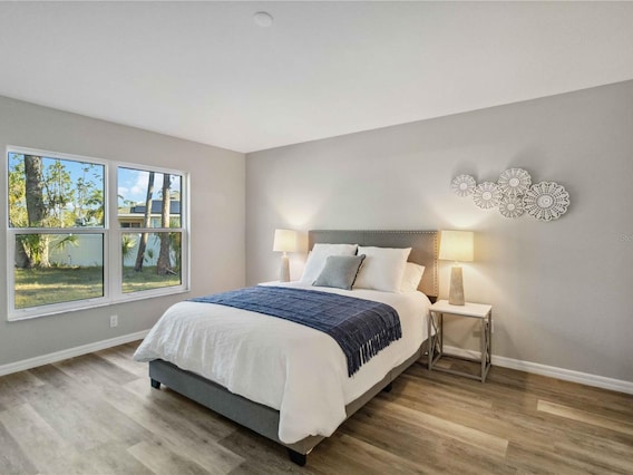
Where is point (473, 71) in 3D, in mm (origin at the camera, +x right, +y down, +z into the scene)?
(1199, -1273, 2674)

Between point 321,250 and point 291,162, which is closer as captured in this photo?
point 321,250

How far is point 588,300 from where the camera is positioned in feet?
9.92

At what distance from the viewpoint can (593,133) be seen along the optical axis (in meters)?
2.99

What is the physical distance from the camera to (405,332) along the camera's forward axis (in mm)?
2904

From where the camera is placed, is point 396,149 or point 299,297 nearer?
point 299,297

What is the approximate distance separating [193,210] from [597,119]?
4.41 m

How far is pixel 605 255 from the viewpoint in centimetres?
296

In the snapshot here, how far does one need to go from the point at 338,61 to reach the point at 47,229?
10.5ft

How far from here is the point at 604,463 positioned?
2020 millimetres

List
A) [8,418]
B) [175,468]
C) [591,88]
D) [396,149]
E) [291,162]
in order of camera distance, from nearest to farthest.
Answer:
1. [175,468]
2. [8,418]
3. [591,88]
4. [396,149]
5. [291,162]

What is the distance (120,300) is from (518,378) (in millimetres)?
4163

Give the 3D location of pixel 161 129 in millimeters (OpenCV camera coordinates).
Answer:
(-1881, -1299, 4044)

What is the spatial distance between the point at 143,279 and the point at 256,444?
283 cm

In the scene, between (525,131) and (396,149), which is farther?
(396,149)

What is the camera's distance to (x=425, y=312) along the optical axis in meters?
3.29

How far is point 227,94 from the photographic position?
3.02 metres

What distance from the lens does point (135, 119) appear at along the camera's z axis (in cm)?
367

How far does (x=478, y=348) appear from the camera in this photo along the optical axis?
138 inches

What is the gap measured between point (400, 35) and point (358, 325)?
192 centimetres

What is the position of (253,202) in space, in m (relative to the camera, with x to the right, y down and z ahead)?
(-0.99, -0.55, 5.31)

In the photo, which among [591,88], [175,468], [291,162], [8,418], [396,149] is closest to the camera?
[175,468]

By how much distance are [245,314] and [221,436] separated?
2.57 feet
